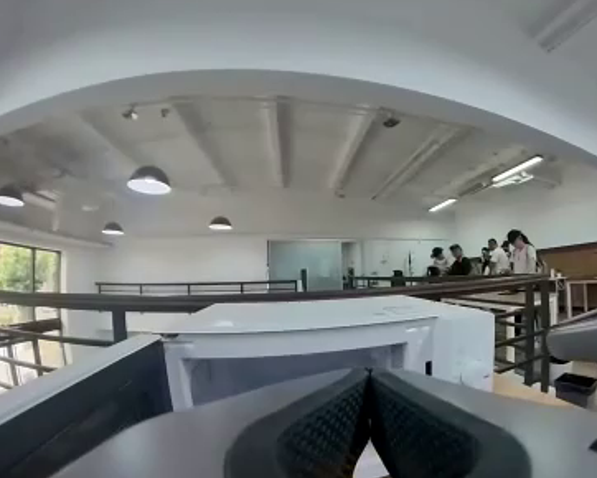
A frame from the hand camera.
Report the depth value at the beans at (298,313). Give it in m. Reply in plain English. The camera can't see the beans from here.
